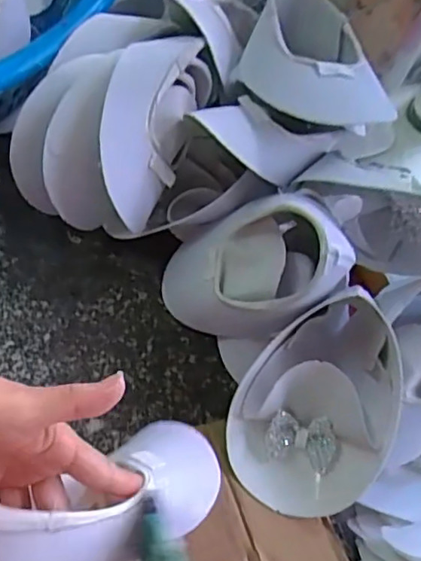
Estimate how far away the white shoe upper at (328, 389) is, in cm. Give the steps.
Edges: (328, 297), (328, 516)
Physical size ≈ 16.3 cm
Size in pixels = 516 - 297 = 219 px
Focal length ≈ 570 px
Distance from the camera = focal length × physical size / size in pixels = 570 × 16.3 / 219 = 42.4 cm
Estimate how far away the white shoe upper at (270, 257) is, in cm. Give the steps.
Edges: (177, 321), (335, 222)
Physical size ≈ 14.1 cm
Size in pixels = √((335 - 177)² + (321 - 222)²) = 186 px
Distance from the camera = focal length × physical size / size in pixels = 570 × 14.1 / 186 = 43.2 cm
